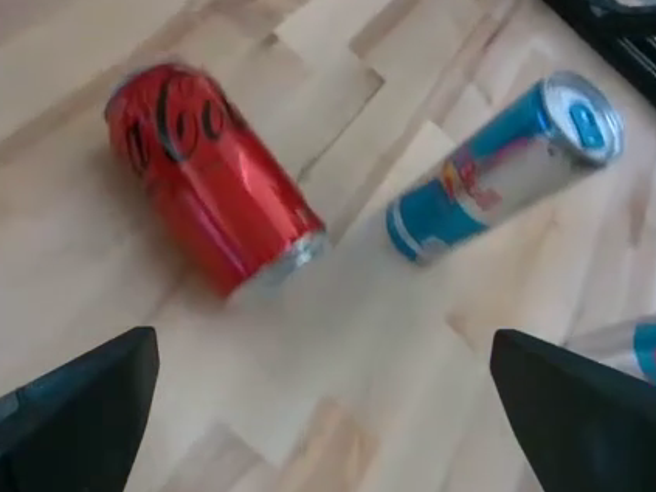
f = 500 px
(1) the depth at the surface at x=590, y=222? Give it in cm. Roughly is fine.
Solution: 46
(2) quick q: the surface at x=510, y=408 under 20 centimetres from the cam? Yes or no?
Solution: Yes
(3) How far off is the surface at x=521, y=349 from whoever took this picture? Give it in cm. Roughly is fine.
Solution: 10
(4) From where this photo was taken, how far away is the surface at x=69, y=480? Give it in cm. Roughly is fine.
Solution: 7
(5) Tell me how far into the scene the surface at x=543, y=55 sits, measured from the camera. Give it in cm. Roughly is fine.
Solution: 53
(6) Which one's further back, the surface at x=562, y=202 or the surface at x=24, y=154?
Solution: surface at x=562, y=202
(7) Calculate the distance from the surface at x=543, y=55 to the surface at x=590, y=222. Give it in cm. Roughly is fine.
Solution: 19
